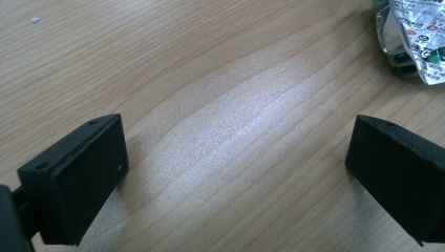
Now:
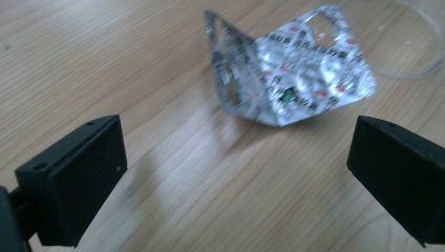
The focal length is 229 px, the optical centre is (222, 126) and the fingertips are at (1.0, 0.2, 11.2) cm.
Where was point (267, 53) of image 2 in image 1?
[411, 12]
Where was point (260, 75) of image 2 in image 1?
[403, 31]
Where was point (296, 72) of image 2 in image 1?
out of view
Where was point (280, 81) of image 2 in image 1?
[427, 40]
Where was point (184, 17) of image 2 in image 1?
out of view
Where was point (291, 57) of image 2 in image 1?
[444, 15]
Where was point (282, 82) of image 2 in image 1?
[430, 41]
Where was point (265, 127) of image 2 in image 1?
[405, 85]
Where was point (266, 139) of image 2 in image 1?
[407, 96]
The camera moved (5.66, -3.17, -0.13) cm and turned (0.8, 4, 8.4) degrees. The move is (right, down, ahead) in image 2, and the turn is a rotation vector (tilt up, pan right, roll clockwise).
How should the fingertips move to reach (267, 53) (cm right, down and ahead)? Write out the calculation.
In image 1: (411, 12)
Lens distortion: small
Without the rotation = (411, 12) rotated by (-0.8, -4, -8.4) degrees = (367, -2)
Shift in x = 367 - 267 = 100 px
Pixels from centre = 367 - 222 = 145 px
Depth = (focal length × move right - pixels from centre × move ahead) / shift = (229 × 5.66 - 145 × (-0.13)) / 100 = (1296.14 - (-18.85)) / 100 = 1314.99 / 100 = 13.1 cm
Right of the camera = (x - centre x) × depth / focal length = (267 - 222) × 13.1 / 229 = 2.6 cm
Down from the camera = (y - centre y) × depth / focal length = (53 - 126) × 13.1 / 229 = -4.2 cm
From the fingertips = (right, down, depth) - fingertips = (2.6, -4.2, 13.1) - (1.0, 0.2, 11.2) = (1.6, -4.4, 1.9) cm
Between the fingers? no
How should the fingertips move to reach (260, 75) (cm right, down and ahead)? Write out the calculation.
In image 1: (403, 31)
Lens distortion: small
Without the rotation = (403, 31) rotated by (-0.8, -4, -8.4) degrees = (363, 16)
Shift in x = 363 - 260 = 103 px
Pixels from centre = 363 - 222 = 141 px
Depth = (focal length × move right - pixels from centre × move ahead) / shift = (229 × 5.66 - 141 × (-0.13)) / 103 = (1296.14 - (-18.33)) / 103 = 1314.47 / 103 = 12.8 cm
Right of the camera = (x - centre x) × depth / focal length = (260 - 222) × 12.8 / 229 = 2.1 cm
Down from the camera = (y - centre y) × depth / focal length = (75 - 126) × 12.8 / 229 = -2.9 cm
From the fingertips = (right, down, depth) - fingertips = (2.1, -2.9, 12.8) - (1.0, 0.2, 11.2) = (1.1, -3.1, 1.6) cm
Between the fingers? no
